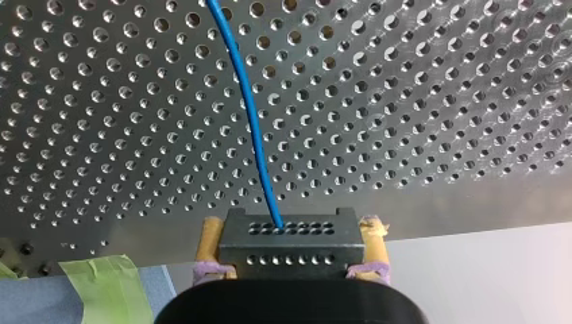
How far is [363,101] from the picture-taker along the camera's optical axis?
0.284 m

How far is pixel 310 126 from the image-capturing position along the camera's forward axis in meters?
0.295

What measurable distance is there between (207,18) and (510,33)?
0.632ft

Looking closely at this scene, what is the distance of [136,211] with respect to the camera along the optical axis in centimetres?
34.6

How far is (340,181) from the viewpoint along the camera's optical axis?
1.084ft

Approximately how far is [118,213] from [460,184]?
0.941 ft

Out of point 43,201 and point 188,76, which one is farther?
point 43,201

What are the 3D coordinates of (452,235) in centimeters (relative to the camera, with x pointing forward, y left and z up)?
(38.1, -15.4, -5.8)

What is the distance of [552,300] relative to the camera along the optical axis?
1.487 feet

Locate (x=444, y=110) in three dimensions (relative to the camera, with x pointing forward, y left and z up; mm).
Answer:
(288, -111, 45)

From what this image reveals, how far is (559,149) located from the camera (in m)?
0.310

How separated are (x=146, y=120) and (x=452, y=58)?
0.702 ft

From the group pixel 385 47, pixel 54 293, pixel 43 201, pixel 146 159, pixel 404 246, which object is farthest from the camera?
pixel 54 293

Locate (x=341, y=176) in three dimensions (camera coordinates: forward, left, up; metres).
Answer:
(0.323, -0.043, -0.002)

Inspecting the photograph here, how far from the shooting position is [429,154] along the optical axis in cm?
31.1

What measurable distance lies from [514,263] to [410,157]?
0.631 ft

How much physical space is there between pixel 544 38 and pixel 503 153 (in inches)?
3.44

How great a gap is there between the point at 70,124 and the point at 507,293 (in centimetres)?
44.9

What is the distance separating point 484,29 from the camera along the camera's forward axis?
10.19 inches

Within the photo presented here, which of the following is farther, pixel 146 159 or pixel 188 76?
pixel 146 159

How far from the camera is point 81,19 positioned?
9.84 inches

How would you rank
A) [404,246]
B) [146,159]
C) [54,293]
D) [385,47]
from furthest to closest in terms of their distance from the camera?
1. [54,293]
2. [404,246]
3. [146,159]
4. [385,47]

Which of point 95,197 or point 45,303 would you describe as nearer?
point 95,197
